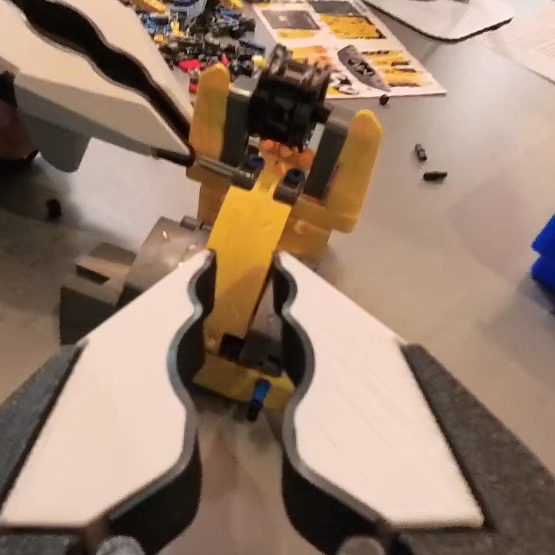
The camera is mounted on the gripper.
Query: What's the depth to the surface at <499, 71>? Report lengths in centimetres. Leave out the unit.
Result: 47.4
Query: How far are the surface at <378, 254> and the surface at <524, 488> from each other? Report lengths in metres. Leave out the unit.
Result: 0.219
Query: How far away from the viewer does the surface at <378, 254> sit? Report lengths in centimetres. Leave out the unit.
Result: 28.3
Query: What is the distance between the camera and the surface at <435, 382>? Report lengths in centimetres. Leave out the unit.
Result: 8.8
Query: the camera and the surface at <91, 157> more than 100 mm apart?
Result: Yes
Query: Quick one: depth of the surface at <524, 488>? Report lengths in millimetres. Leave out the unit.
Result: 69
